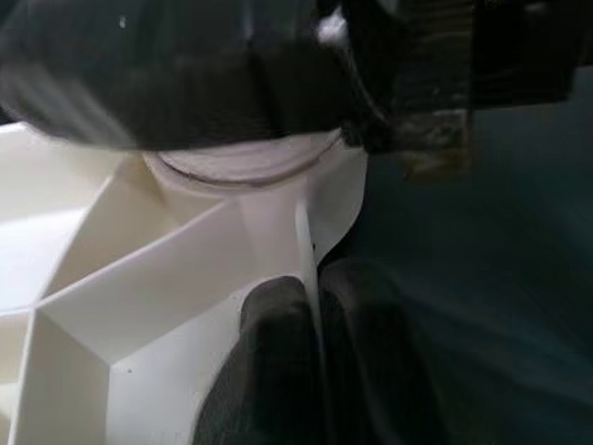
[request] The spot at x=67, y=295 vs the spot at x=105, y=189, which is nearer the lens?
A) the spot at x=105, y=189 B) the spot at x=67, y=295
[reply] B
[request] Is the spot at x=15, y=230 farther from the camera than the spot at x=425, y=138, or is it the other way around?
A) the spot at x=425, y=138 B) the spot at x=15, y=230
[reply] B
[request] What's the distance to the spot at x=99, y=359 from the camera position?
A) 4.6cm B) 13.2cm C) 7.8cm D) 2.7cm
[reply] B
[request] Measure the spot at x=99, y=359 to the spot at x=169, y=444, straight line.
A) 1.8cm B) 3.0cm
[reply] B
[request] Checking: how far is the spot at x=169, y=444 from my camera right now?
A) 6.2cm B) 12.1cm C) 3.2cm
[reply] B
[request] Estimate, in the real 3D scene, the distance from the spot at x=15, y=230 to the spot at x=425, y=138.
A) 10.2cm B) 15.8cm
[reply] B
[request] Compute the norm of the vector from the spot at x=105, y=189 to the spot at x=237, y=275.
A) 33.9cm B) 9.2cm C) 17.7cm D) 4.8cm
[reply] D
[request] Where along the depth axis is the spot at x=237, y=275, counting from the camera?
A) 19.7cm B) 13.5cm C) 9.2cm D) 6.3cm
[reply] B
